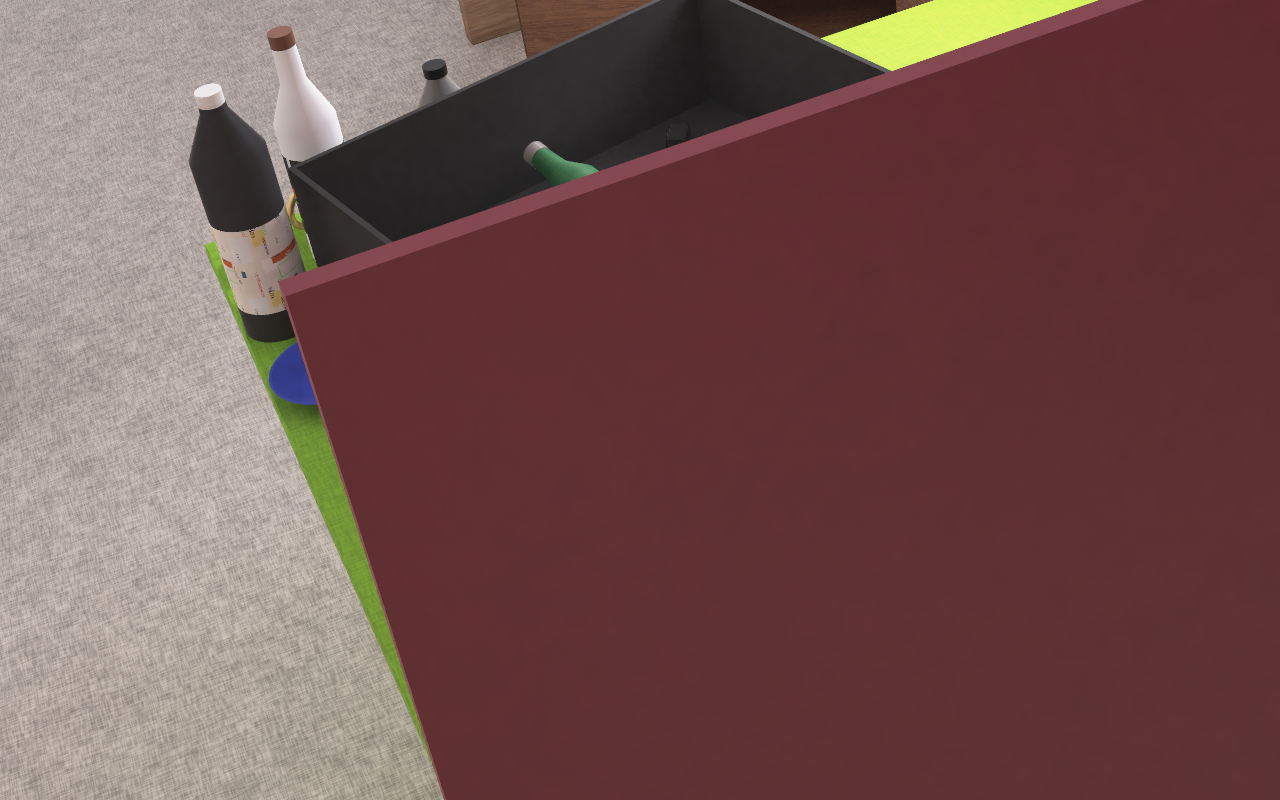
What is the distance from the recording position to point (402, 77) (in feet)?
14.29

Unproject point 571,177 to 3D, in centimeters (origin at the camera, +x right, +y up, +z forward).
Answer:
(-8.1, 26.4, 221.1)

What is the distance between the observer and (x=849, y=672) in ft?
5.19

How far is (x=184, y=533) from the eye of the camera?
314.5cm

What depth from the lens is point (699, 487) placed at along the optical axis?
140.3 cm

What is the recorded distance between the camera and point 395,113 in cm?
422.1

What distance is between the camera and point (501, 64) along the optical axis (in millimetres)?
4335

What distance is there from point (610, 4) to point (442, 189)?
3.622ft

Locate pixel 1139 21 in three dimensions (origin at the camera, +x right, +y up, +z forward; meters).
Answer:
(0.356, 0.270, 1.329)

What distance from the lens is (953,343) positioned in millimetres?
1426

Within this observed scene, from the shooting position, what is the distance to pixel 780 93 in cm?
234.7

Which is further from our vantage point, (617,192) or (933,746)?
(933,746)

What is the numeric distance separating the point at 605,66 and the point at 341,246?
0.45 meters

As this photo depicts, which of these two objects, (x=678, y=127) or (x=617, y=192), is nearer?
(x=617, y=192)

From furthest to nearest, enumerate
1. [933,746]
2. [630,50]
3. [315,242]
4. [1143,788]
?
[630,50]
[315,242]
[1143,788]
[933,746]

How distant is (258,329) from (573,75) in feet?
1.69

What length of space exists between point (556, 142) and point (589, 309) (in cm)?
113.4
